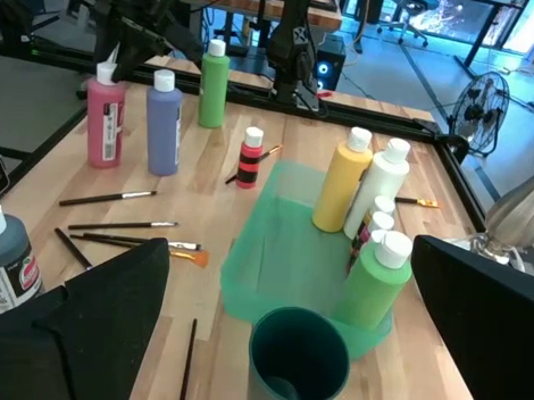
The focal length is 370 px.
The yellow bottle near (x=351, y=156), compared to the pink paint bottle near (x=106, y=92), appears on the right side in the image.
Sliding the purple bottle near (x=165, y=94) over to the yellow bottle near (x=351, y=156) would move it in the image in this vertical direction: down.
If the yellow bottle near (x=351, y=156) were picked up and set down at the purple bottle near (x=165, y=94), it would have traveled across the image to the left.
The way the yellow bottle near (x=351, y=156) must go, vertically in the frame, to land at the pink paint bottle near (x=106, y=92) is up.
